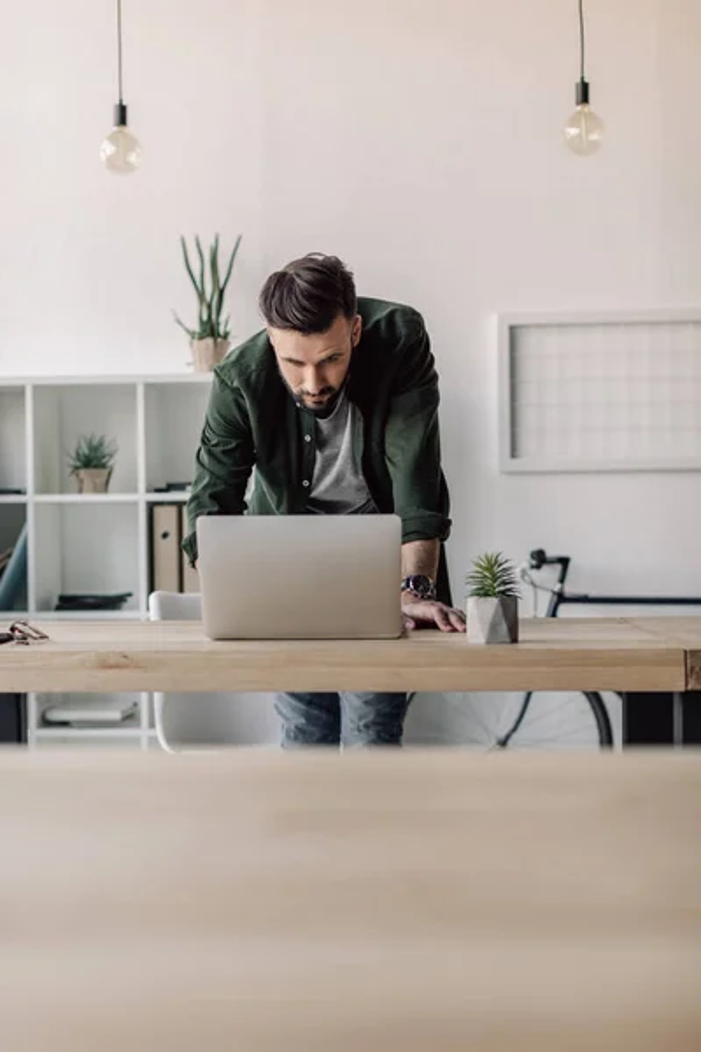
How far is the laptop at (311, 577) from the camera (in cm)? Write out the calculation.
Opposite edges: (198, 577), (400, 577)
Real size ≈ 34.6 cm
Apparent size = 400 - 198 = 202 px
Focal length ≈ 1220 px
Depth = focal length * real size / apparent size = 1220 * 34.6 / 202 = 209.0 cm
